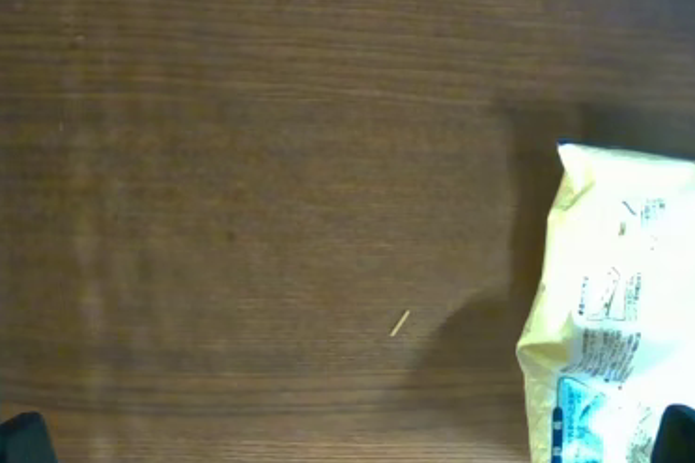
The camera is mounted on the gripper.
i need the depth for the packet seen at (666,224)
[inches] Format: JSON
=> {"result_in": 11.5}
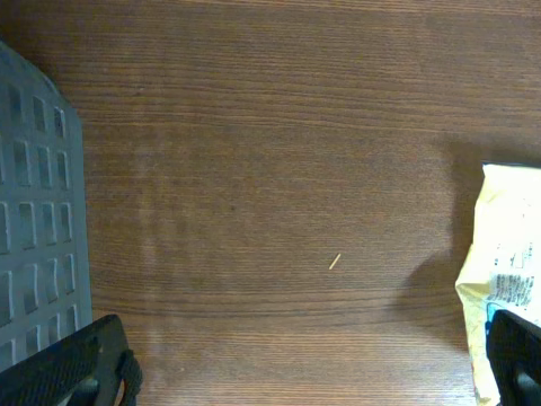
i need the depth for the grey basket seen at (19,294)
[inches] Format: JSON
=> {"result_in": 8.0}
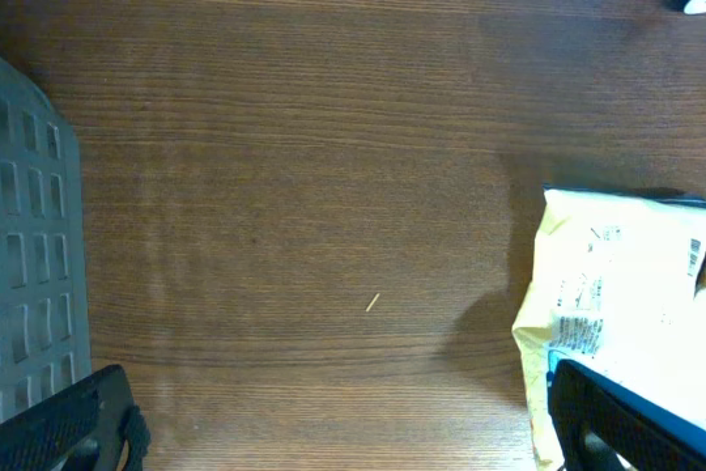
i need the depth for the grey basket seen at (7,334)
[inches] Format: JSON
=> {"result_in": 8.0}
